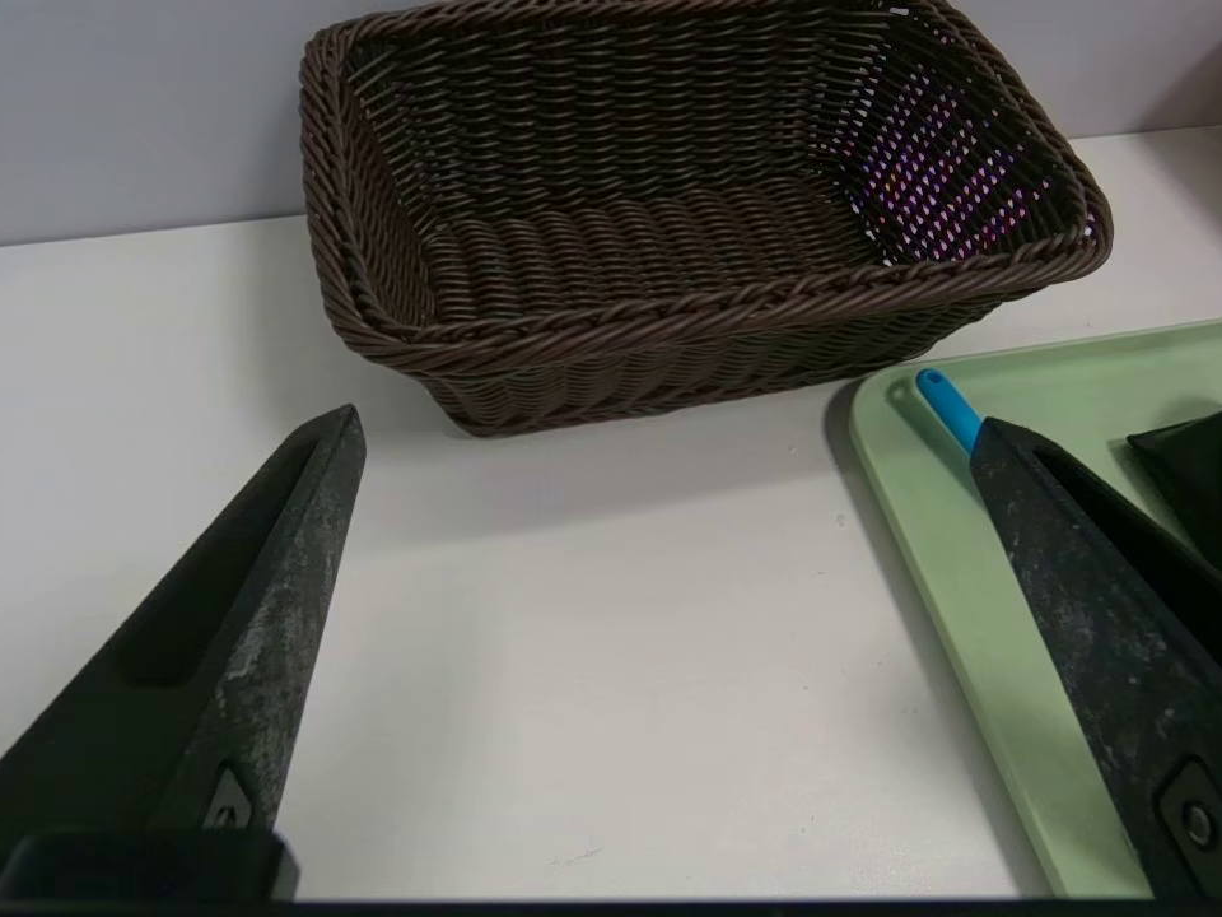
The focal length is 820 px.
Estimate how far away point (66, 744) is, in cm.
6.6
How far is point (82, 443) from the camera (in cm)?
35.8
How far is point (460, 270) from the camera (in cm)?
40.6
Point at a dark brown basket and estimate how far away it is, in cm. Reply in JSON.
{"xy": [681, 217], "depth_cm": 43.2}
